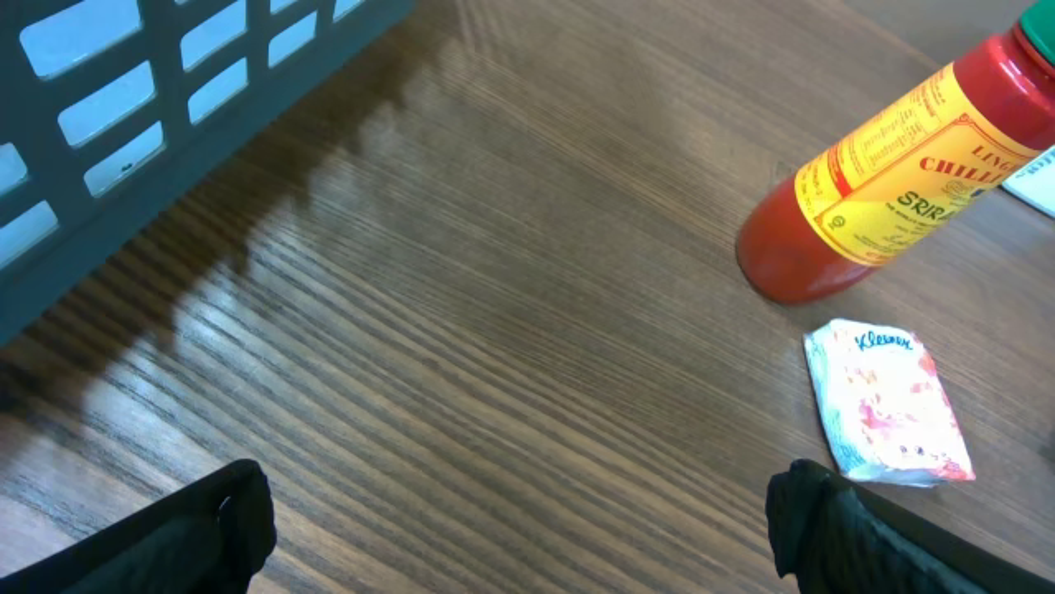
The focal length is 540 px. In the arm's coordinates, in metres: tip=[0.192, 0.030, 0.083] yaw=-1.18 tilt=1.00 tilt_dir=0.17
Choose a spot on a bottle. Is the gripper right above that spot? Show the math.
Bottle: pixel (943, 146)
Going straight down, the gripper lands at: (429, 535)
Offset right in the image ≈ 0.160 m
Offset up in the image ≈ 0.130 m
Image right, in the arm's axes = (cos(yaw), sin(yaw)) = (cos(-1.18), sin(-1.18)) = (0.381, -0.925)
Image up, in the arm's axes = (-sin(yaw), cos(yaw)) = (0.925, 0.381)
Move = offset right × image right + offset up × image up = 0.160 × (0.381, -0.925) + 0.130 × (0.925, 0.381) = (0.181, -0.098) m
New position = tip + move = (0.192, 0.030) + (0.181, -0.098) = (0.373, -0.068) m
Distance to move = √(0.181² + (-0.098)²) = 0.206 m
Lined up (within 0.02 m)? 0.206 ≥ 0.02, so no
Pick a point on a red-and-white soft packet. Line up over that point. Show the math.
Red-and-white soft packet: pixel (895, 439)
Going straight down, the gripper lands at: (429, 535)
Offset right in the image ≈ 0.195 m
Offset up in the image ≈ 0.044 m
Image right, in the arm's axes = (cos(yaw), sin(yaw)) = (cos(-1.18), sin(-1.18)) = (0.381, -0.925)
Image up, in the arm's axes = (-sin(yaw), cos(yaw)) = (0.925, 0.381)
Move = offset right × image right + offset up × image up = 0.195 × (0.381, -0.925) + 0.044 × (0.925, 0.381) = (0.115, -0.164) m
New position = tip + move = (0.192, 0.030) + (0.115, -0.164) = (0.307, -0.134) m
Distance to move = √(0.115² + (-0.164)²) = 0.200 m
Lined up before the move (within 0.02 m)? 0.200 ≥ 0.02, so no
